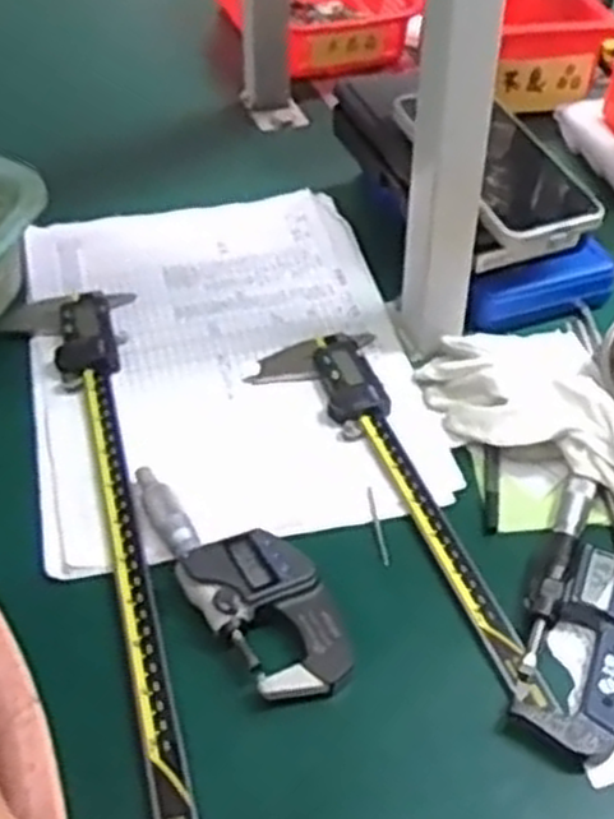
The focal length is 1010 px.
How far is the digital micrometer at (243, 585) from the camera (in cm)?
49.2
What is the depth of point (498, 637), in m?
0.528
